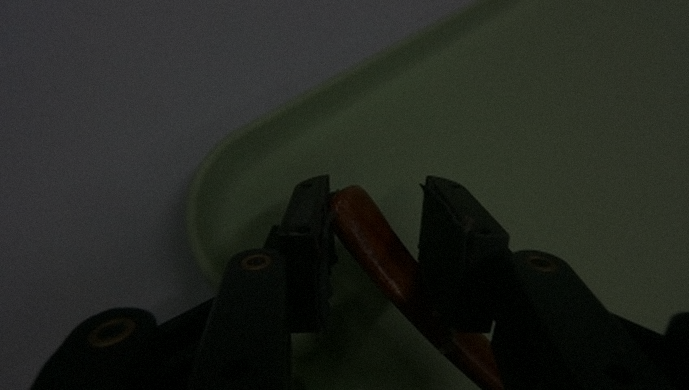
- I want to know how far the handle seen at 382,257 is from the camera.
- approximately 9.1 cm
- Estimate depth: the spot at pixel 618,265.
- approximately 13.2 cm
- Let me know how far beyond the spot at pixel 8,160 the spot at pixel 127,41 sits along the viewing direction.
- approximately 3.2 cm
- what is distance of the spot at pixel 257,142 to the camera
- approximately 12.0 cm
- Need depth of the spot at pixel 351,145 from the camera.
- approximately 13.5 cm
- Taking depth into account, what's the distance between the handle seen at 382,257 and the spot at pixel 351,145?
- approximately 5.7 cm
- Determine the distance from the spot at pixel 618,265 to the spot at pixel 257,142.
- approximately 14.1 cm
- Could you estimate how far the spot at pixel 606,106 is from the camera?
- approximately 17.7 cm
